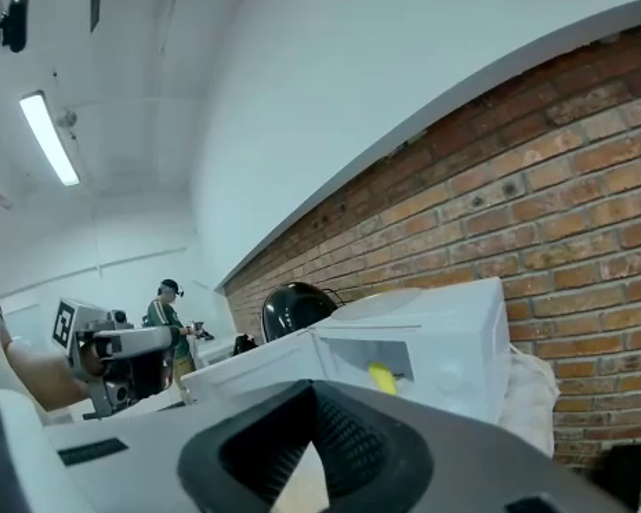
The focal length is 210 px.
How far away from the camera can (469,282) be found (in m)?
0.443

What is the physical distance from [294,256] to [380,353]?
0.702m

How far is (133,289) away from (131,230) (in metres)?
0.781

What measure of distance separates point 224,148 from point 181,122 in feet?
3.298

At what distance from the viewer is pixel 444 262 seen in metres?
0.536

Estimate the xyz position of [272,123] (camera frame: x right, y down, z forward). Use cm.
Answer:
(-20.5, -58.5, 83.0)

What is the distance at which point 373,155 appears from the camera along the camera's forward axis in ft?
1.832

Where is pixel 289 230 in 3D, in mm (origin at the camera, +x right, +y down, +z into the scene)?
(-169, -144, 1127)

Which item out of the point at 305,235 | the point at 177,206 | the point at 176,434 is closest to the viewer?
the point at 176,434

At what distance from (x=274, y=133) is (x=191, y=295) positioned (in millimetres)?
2400

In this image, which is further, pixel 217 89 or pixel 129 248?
pixel 129 248

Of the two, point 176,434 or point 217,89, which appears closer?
point 176,434

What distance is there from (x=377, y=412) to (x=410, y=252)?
601 millimetres

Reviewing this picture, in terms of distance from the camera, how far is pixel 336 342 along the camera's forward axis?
584mm

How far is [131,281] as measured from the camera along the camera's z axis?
2.053 meters

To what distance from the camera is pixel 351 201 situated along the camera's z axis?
75.6cm

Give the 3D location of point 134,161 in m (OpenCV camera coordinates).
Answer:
(-2.160, -1.164, 1.862)

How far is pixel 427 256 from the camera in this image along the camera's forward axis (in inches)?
22.58

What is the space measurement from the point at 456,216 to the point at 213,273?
2452 millimetres

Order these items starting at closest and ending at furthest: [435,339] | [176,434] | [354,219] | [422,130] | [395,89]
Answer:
[176,434], [435,339], [395,89], [422,130], [354,219]

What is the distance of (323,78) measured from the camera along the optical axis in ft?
1.847

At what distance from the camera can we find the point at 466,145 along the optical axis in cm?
42.8

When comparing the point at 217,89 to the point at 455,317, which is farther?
the point at 217,89
